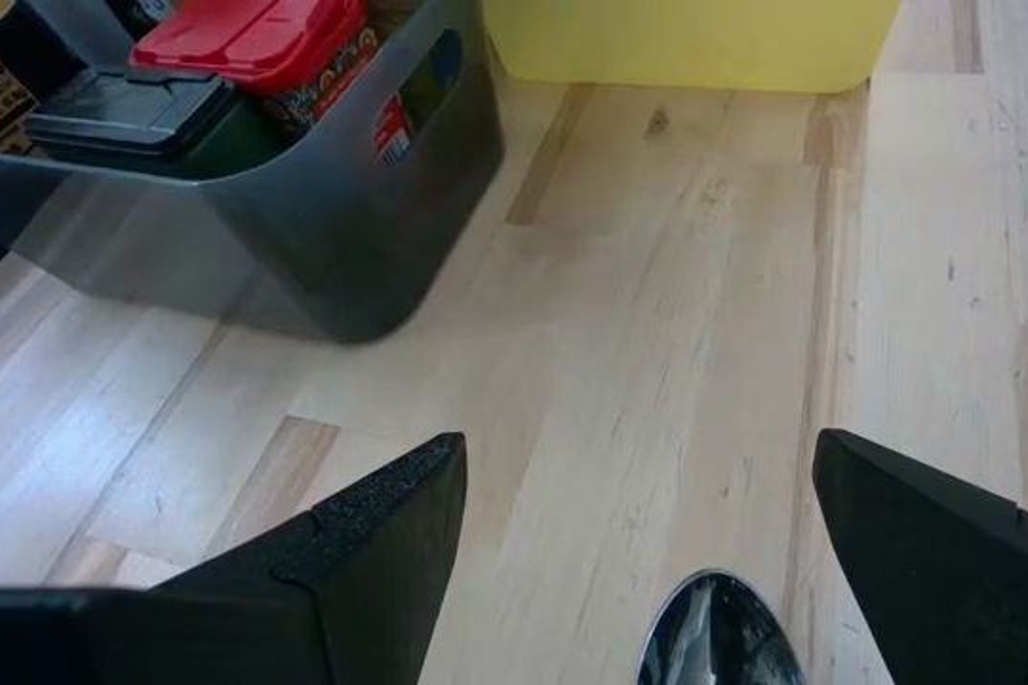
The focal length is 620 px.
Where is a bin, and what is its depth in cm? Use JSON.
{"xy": [328, 225], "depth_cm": 17.9}
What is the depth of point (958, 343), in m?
0.184
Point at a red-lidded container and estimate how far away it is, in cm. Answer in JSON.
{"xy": [290, 48], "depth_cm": 17.1}
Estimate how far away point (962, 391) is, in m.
0.176
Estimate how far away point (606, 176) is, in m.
0.248
